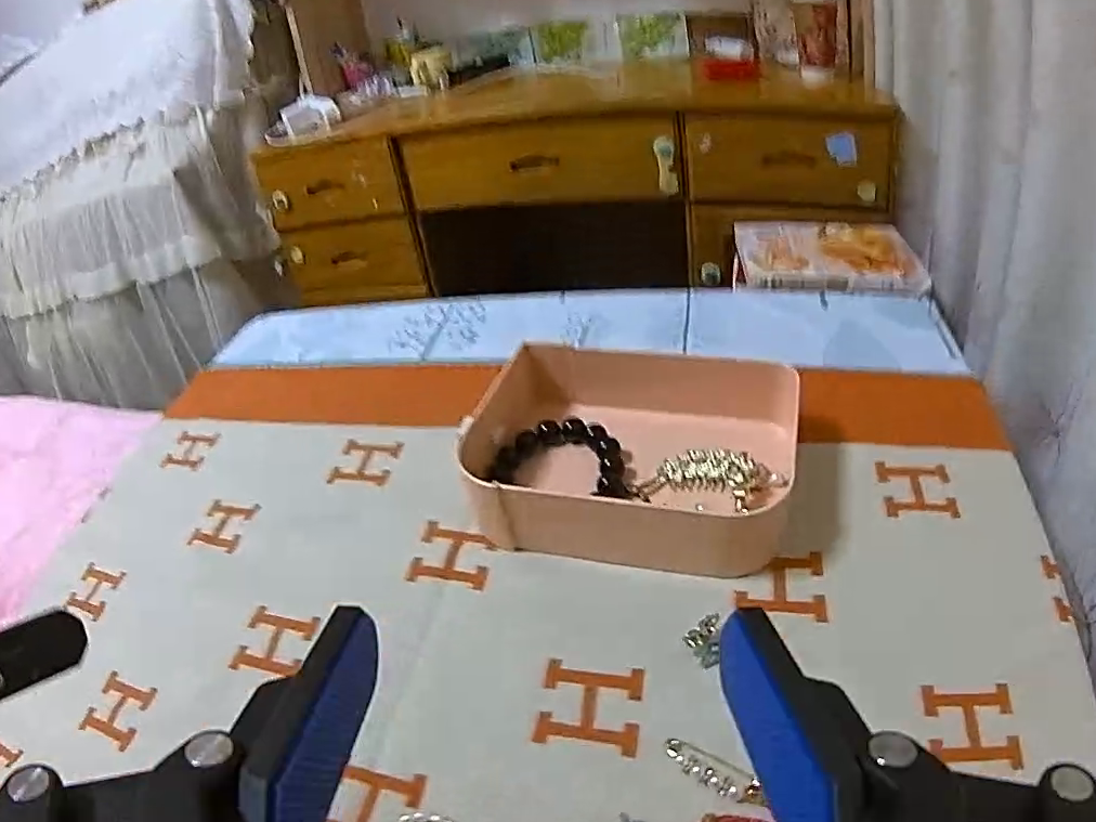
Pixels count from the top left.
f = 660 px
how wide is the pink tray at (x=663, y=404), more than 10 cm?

yes

